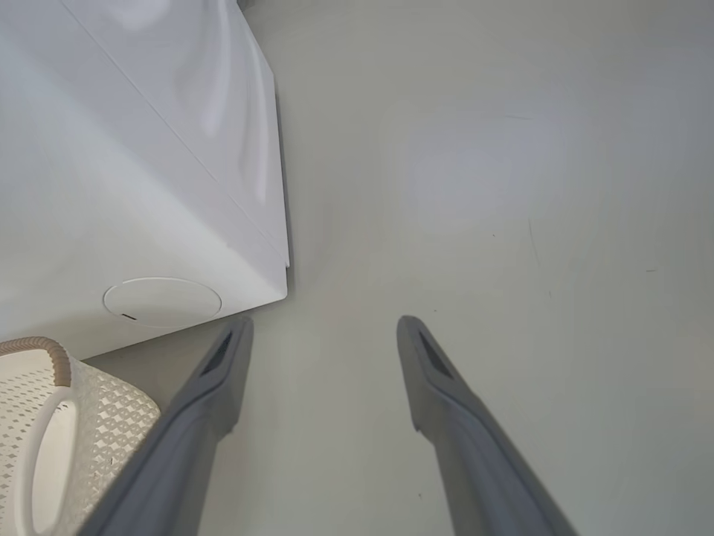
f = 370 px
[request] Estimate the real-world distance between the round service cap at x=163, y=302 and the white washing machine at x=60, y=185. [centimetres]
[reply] 15.8 centimetres
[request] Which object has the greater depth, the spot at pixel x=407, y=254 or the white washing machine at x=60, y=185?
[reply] The spot at pixel x=407, y=254
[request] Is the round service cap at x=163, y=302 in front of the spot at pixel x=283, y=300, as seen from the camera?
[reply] Yep
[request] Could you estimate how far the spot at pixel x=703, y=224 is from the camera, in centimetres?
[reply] 29.8 centimetres
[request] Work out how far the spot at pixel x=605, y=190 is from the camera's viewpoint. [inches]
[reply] 13.2 inches
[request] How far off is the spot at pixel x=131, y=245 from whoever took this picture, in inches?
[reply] 9.8 inches
